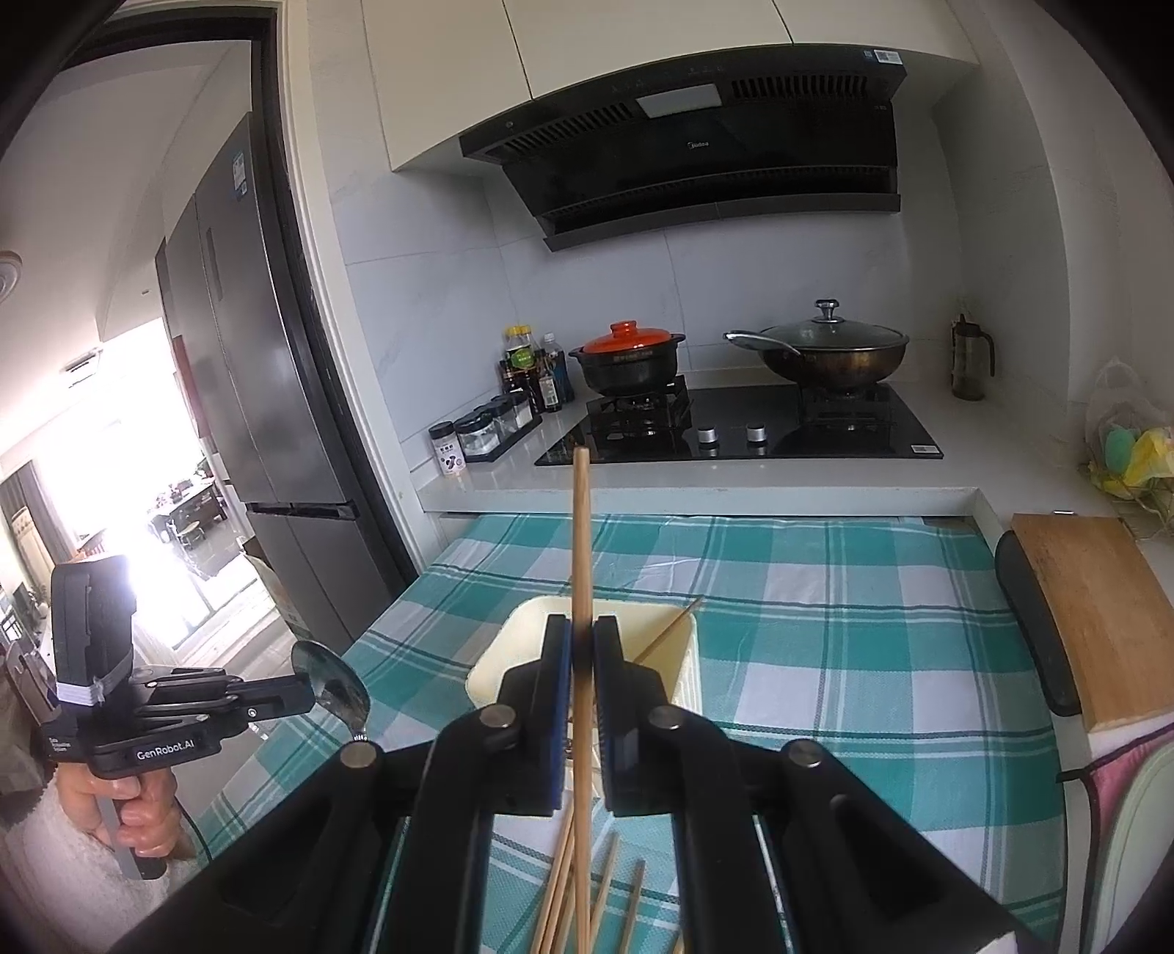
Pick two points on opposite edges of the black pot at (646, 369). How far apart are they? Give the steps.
True span: about 19.5 cm
Opposite edges: (584, 375), (677, 361)
Span in the image = sqrt((677 - 584)^2 + (375 - 361)^2) = 94 px
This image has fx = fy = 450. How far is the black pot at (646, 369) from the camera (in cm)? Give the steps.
Depth = focal length * true span / span in the image = 450 * 19.5 / 94 = 93.4 cm
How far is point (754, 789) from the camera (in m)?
0.064
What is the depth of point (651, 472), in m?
0.738
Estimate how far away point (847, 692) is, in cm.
35.0
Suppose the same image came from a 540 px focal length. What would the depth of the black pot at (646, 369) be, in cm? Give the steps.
Depth = focal length * true span / span in the image = 540 * 19.5 / 94 = 112.0 cm
